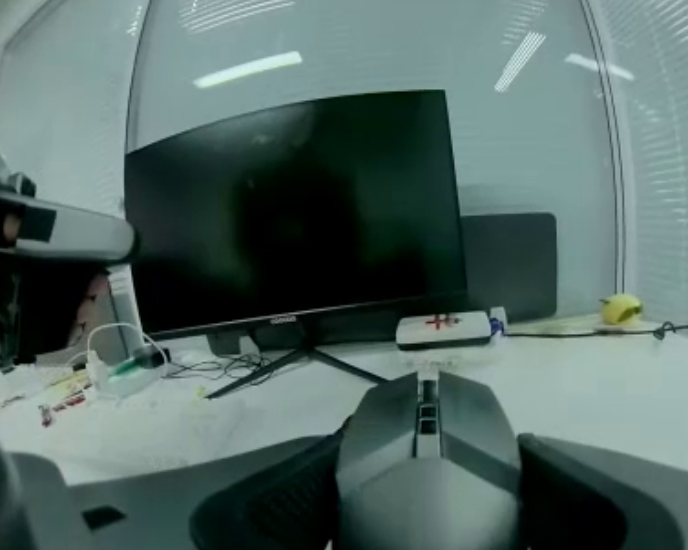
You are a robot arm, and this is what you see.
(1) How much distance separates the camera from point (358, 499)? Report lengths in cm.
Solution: 6.4 cm, roughly.
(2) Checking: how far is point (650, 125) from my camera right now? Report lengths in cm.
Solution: Looks like 33.4 cm.
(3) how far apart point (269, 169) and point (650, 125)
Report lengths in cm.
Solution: Straight line: 79.5 cm.
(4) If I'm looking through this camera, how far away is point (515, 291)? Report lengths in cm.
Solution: Estimated at 50.2 cm.
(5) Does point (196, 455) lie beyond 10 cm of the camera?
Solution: yes
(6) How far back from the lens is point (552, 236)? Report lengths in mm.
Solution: Roughly 474 mm.
